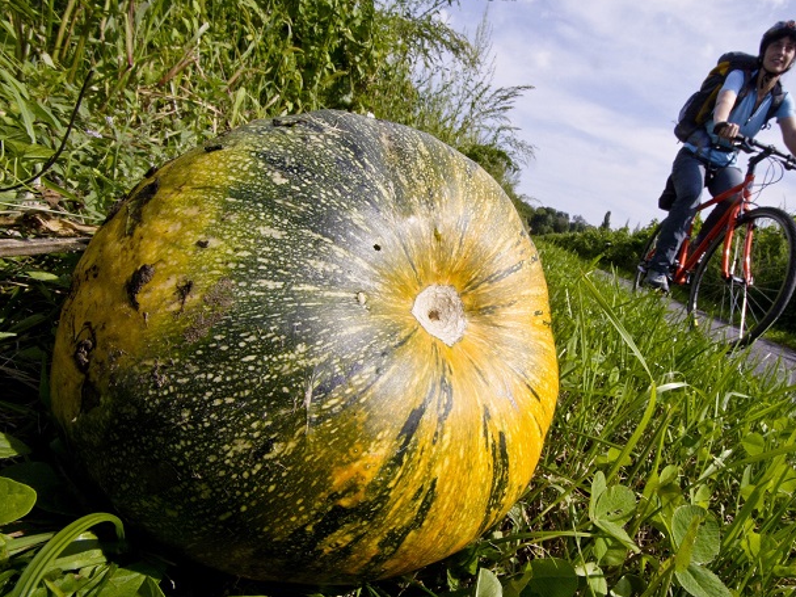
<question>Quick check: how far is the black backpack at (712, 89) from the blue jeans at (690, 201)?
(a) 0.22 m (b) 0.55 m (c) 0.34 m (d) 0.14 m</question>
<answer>b</answer>
